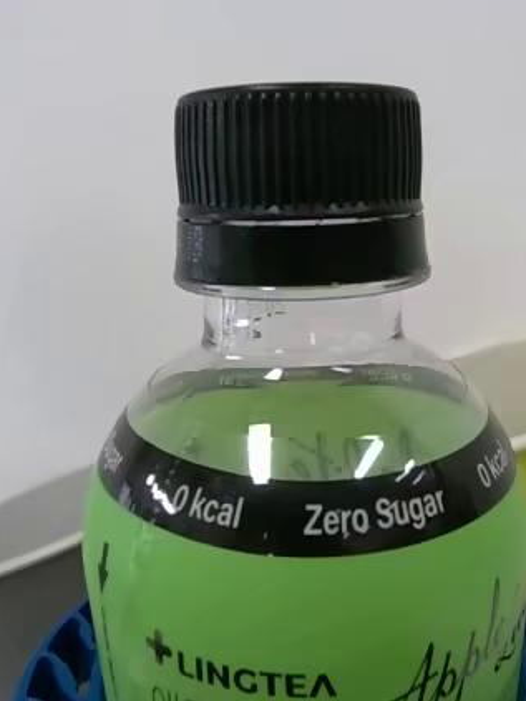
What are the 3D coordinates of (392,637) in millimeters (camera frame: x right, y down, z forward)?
(15, 34, 75)

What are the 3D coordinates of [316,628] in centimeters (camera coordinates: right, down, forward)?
(0.6, 3.2, 7.4)

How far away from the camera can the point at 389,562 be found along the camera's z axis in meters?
0.07

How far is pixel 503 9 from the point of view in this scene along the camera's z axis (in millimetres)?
365

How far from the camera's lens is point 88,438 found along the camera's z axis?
1.618 feet

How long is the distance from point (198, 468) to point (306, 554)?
1.7cm

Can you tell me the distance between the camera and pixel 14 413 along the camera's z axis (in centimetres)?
50.3

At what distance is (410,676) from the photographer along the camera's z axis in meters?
0.08

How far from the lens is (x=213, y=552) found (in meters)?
0.08

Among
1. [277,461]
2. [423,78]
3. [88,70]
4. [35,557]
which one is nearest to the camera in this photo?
[277,461]

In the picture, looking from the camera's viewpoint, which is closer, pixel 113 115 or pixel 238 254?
pixel 238 254

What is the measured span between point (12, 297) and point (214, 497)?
0.44 meters

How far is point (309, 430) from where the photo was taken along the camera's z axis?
80 mm

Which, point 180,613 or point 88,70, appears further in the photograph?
point 88,70

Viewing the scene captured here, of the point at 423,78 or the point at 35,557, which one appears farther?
the point at 423,78

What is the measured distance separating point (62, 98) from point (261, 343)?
0.41 metres

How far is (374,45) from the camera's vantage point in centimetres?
38.6

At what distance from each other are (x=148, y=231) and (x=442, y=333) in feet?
0.68

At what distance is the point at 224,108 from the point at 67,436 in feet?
1.48

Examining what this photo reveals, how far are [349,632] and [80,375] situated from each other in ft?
1.42

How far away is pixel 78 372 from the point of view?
0.48 metres

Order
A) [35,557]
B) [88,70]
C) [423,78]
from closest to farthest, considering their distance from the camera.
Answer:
1. [35,557]
2. [423,78]
3. [88,70]

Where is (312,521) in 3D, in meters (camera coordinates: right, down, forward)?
(0.006, 0.020, 0.075)
